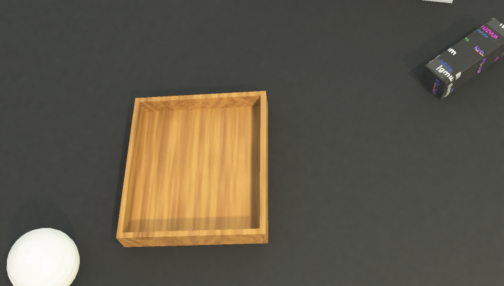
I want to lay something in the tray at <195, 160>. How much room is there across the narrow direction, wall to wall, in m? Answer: 0.083
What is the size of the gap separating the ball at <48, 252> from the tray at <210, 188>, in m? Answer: 0.023
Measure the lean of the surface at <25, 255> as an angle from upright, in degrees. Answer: 81
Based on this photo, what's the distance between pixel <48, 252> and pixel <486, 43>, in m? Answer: 0.300
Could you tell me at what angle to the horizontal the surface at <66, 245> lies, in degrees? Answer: 63
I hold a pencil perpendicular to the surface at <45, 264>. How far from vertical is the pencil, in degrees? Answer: 36
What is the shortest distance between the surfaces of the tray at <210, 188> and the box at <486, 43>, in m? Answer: 0.105
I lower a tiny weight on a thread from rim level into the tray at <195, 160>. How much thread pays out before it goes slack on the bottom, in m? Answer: 0.013
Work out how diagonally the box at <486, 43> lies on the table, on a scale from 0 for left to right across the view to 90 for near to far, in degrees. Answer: 35
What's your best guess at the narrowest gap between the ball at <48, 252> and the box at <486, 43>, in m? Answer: 0.246
